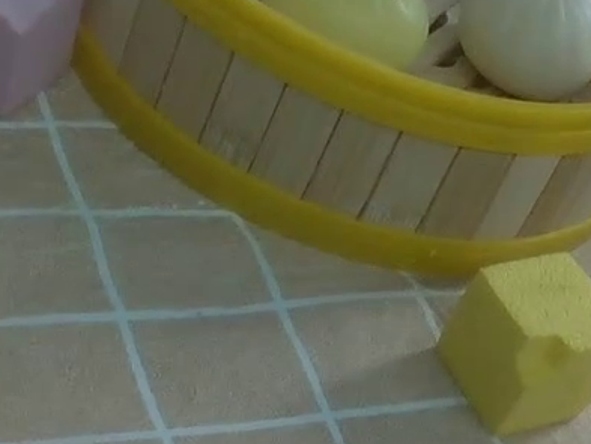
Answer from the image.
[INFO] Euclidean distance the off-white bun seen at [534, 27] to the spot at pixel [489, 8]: 17 mm
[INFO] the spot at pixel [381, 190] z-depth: 398 mm
